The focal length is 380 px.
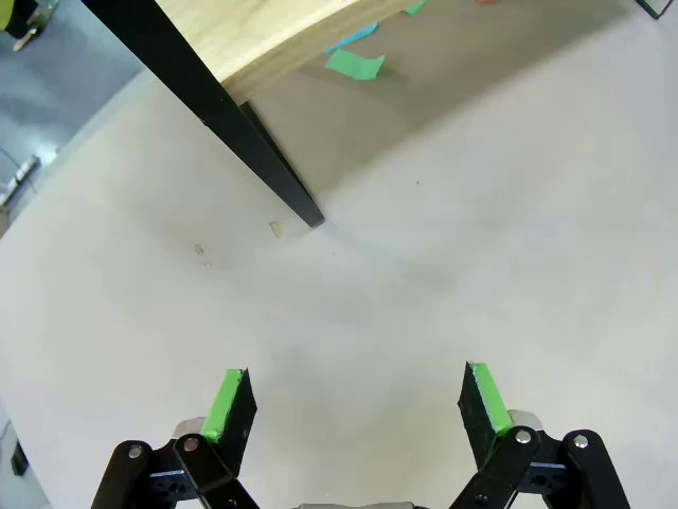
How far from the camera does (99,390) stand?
0.259 m

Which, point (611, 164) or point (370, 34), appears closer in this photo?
point (611, 164)

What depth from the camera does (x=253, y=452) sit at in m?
0.236

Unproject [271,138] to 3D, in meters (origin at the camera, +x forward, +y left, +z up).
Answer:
(0.265, 0.052, 0.089)

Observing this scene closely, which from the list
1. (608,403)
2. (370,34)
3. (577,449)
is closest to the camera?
(577,449)

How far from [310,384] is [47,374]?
0.849ft

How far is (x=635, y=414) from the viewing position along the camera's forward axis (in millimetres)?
201

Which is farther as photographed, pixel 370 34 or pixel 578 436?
pixel 370 34

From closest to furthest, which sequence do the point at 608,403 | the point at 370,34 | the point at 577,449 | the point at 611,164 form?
1. the point at 577,449
2. the point at 608,403
3. the point at 611,164
4. the point at 370,34

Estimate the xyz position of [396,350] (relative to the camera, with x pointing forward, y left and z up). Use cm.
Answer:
(23.2, -3.2, -5.5)

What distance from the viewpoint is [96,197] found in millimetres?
284

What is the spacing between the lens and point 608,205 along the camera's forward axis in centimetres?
22.3

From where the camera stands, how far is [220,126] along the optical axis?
0.108m

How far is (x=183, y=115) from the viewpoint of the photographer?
0.921 feet

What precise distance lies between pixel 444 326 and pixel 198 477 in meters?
0.180

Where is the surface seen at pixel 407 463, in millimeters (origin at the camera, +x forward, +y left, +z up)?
(221, -40, -129)

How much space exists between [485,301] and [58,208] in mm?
372

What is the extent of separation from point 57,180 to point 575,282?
1.474 feet

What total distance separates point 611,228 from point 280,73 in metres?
0.238

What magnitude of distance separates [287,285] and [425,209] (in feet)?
0.333

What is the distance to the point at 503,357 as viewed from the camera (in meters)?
0.222

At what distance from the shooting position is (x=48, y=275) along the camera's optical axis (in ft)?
0.928

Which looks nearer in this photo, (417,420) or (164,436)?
(417,420)
